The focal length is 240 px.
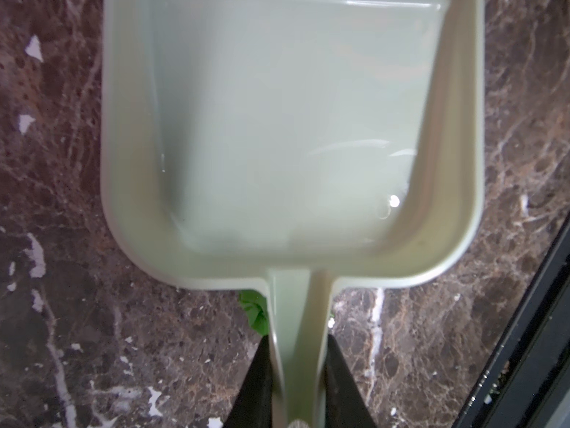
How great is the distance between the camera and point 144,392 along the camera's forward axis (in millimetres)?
144

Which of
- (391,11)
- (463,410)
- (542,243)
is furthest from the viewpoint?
(463,410)

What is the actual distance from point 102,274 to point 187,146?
0.259 ft

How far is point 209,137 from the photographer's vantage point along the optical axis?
0.316 ft

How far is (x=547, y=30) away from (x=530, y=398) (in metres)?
0.19

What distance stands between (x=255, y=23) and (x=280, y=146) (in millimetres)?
44

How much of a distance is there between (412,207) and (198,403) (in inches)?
6.01

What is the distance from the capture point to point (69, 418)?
148 mm

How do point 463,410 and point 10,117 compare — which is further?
point 463,410

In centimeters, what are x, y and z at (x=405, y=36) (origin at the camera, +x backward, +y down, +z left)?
(-9.1, -6.5, -4.7)

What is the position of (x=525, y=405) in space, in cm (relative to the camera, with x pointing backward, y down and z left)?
(-14.9, 11.2, -15.2)

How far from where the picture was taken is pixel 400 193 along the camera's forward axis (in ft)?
0.32

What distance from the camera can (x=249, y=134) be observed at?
9.6 centimetres

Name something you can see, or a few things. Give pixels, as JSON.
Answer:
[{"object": "green scrap", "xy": [254, 311]}]

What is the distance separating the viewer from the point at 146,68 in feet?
0.30

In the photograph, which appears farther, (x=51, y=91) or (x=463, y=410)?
(x=463, y=410)

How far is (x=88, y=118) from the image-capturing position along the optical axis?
4.29 inches

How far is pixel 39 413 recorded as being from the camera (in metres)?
0.15
